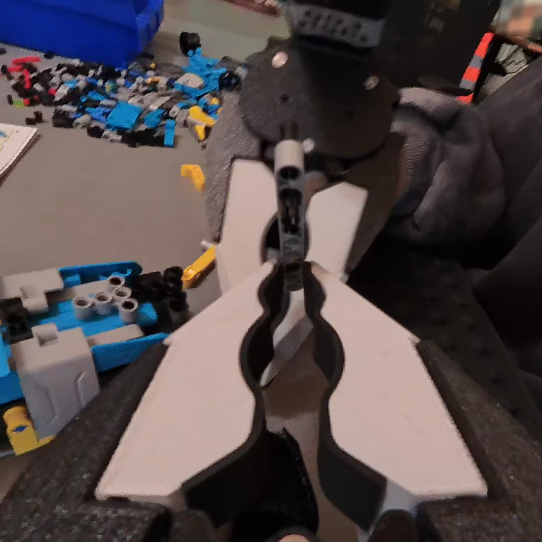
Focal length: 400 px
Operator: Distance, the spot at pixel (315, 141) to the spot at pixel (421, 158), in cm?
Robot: 12.4 centimeters
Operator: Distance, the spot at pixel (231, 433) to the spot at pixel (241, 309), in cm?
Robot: 4.0 centimeters
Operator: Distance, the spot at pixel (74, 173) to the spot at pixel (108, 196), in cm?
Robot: 4.0 centimeters
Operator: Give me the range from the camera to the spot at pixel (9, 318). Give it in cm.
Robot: Maybe 16.2 centimeters.
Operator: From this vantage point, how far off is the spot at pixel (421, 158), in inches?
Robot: Around 10.8 inches.
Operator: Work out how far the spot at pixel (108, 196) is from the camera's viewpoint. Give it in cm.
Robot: It's about 32.3 centimeters away.
